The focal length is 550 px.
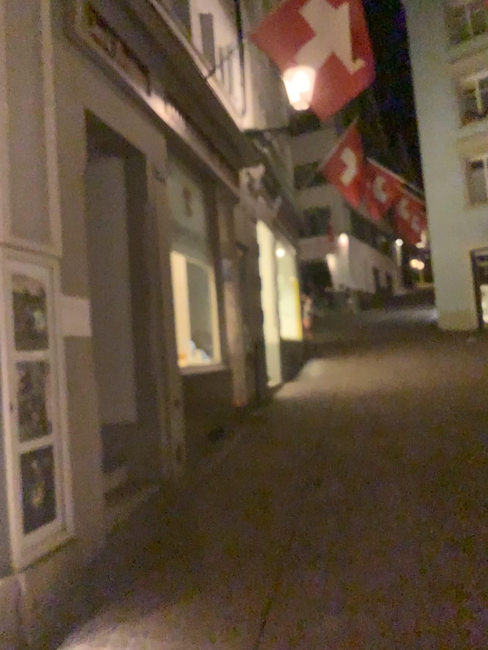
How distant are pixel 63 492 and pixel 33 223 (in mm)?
1515

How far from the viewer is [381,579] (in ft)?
10.1

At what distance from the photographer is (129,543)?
12.3ft

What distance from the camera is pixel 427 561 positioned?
324 cm

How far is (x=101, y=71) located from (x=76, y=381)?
8.72 ft

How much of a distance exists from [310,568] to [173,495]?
1700 mm

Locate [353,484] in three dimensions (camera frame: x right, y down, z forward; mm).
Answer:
(925, 1402, 4629)

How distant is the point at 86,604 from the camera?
3014mm

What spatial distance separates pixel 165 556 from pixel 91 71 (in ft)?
11.8

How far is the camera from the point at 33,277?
2.99m

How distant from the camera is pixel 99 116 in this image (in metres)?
4.49

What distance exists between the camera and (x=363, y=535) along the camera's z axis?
3650 mm

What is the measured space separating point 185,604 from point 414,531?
1.59 metres

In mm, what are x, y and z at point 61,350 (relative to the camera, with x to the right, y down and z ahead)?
(-1051, 188, 3191)

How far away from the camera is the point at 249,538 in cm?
377

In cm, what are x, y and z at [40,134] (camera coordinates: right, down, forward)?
(-115, -104, 314)

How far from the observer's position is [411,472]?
4.74m

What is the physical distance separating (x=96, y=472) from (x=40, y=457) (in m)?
0.89
